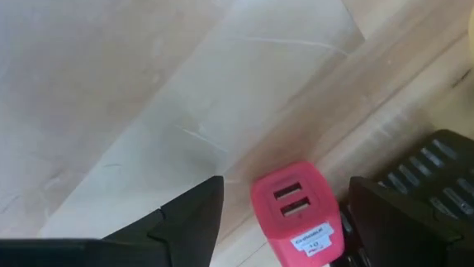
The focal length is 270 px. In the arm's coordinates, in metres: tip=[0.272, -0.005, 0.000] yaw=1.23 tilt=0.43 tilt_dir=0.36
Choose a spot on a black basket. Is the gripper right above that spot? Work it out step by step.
Black basket: at (434, 188)
Going straight down, the gripper lands at: (275, 159)
Gap right in the picture ≈ 0.069 m
Gap up in the picture ≈ -0.011 m
Picture right, in the arm's axes = (cos(yaw), sin(yaw)) = (cos(1.23), sin(1.23)) = (0.334, 0.942)
Picture up, in the arm's axes = (-sin(yaw), cos(yaw)) = (-0.942, 0.334)
Move = gap right × picture right + gap up × picture up = 0.069 × (0.334, 0.942) + (-0.011) × (-0.942, 0.334) = (0.033, 0.061) m
Goal = tip + move = (0.272, -0.005) + (0.033, 0.061) = (0.305, 0.056) m
Distance to move = √(0.033² + 0.061²) = 0.069 m
Lined up (within 0.02 m)? 0.069 ≥ 0.02, so no
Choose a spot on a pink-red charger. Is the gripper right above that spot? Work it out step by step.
Pink-red charger: at (294, 216)
Going straight down, the gripper lands at: (275, 159)
Gap right in the picture ≈ 0.001 m
Gap up in the picture ≈ -0.010 m
Picture right, in the arm's axes = (cos(yaw), sin(yaw)) = (cos(1.23), sin(1.23)) = (0.334, 0.942)
Picture up, in the arm's axes = (-sin(yaw), cos(yaw)) = (-0.942, 0.334)
Move = gap right × picture right + gap up × picture up = 0.001 × (0.334, 0.942) + (-0.010) × (-0.942, 0.334) = (0.010, -0.002) m
Goal = tip + move = (0.272, -0.005) + (0.010, -0.002) = (0.282, -0.007) m
Distance to move = √(0.010² + (-0.002)²) = 0.010 m
Lined up (within 0.02 m)? 0.010 < 0.02, so yes
